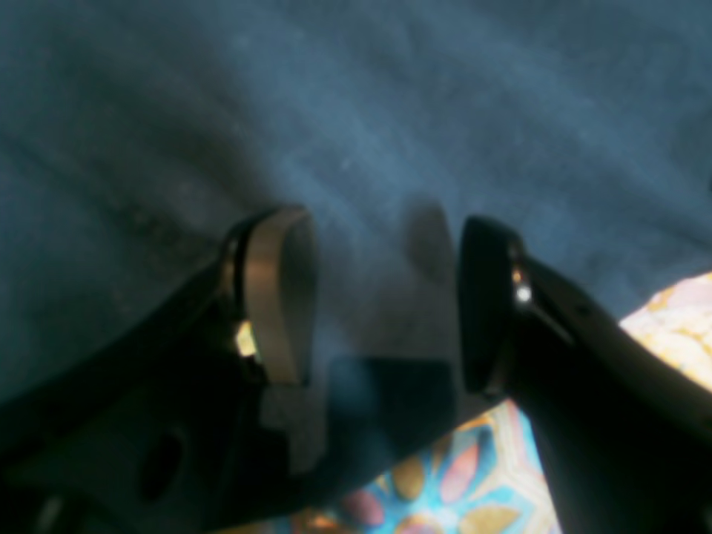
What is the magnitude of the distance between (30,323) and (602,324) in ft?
0.442

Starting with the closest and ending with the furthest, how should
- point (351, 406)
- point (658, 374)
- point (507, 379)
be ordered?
1. point (658, 374)
2. point (507, 379)
3. point (351, 406)

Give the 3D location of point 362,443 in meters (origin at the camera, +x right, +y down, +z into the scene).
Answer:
(0.002, 0.051, 0.117)

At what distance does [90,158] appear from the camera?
11.6cm

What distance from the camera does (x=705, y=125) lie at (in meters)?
0.136

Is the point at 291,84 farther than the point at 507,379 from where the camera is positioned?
Yes

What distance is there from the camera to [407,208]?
0.389ft

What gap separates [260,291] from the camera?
8.2cm

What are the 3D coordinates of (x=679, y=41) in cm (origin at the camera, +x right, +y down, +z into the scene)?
(11.8, -8.2, 14.0)

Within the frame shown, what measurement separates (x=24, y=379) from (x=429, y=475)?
114 mm

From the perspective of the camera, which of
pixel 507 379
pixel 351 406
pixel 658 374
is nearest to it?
pixel 658 374

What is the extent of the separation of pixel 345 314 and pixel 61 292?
7.6 cm

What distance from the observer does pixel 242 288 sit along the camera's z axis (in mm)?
83

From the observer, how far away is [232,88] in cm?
12.0

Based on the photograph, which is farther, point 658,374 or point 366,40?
point 366,40

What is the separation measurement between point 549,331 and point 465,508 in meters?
0.080

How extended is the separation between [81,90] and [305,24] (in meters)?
0.070

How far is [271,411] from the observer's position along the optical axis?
11.2 cm

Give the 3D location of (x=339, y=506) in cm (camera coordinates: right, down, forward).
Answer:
(-0.5, 7.0, 11.9)

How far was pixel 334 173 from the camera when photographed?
0.119m

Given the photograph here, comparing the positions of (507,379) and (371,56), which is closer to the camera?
(507,379)

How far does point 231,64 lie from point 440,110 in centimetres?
6.5

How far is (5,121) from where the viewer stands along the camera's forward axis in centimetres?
11.6
